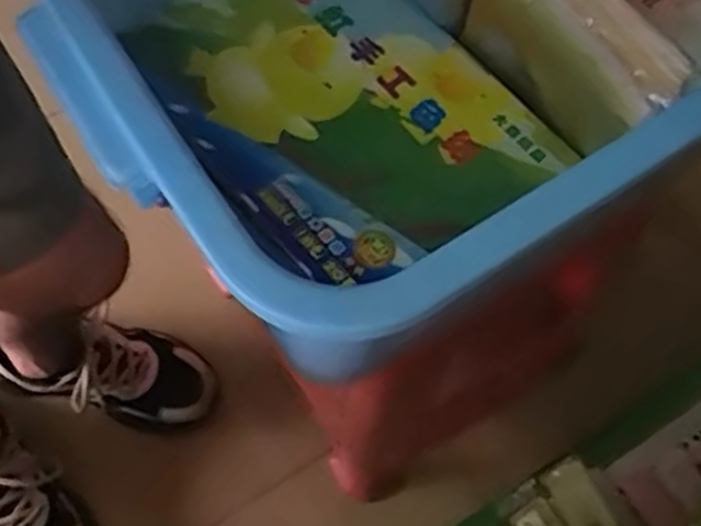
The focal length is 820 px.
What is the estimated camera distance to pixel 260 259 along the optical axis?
1.094 ft

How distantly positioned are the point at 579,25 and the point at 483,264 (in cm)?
20.5

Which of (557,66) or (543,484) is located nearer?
(557,66)

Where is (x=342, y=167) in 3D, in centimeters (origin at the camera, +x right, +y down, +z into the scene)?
(-0.5, -5.9, 50.3)

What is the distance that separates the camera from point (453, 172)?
505mm

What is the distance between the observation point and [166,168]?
1.131 ft

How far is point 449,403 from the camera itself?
0.834 metres

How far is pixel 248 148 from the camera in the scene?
1.678ft

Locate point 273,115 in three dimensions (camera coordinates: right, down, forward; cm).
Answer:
(-4.9, -9.3, 51.8)

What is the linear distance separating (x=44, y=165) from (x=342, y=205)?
18.5 centimetres

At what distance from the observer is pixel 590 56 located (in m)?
0.472

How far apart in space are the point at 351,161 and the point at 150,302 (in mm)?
505

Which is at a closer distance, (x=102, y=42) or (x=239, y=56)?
(x=102, y=42)

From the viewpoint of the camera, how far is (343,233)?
0.486 metres

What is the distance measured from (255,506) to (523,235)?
2.366ft

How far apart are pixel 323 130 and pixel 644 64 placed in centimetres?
19.3

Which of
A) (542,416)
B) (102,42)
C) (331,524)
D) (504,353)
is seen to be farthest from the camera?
(542,416)

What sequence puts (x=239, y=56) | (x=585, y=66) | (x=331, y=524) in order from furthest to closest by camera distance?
(x=331, y=524) → (x=239, y=56) → (x=585, y=66)

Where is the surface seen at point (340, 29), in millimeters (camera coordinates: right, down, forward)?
(-7, -157, 545)

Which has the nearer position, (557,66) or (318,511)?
(557,66)

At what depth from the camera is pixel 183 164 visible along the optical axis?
1.136 feet

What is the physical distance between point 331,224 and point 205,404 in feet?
1.823

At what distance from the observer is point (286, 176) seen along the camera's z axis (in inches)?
19.80
